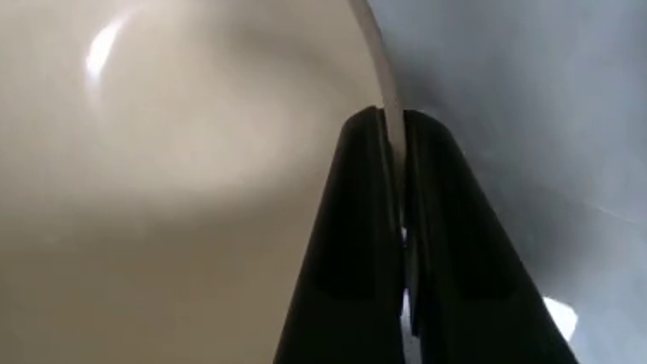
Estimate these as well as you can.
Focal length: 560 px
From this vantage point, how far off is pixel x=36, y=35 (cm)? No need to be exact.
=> About 19 centimetres
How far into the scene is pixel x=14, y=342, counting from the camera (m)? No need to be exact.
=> About 0.17 metres
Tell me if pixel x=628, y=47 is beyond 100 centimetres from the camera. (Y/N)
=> N
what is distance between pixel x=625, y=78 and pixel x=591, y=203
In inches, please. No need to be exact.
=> About 5 inches
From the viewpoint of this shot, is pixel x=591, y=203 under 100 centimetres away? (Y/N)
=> Y
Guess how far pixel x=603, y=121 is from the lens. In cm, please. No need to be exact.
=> About 57 centimetres
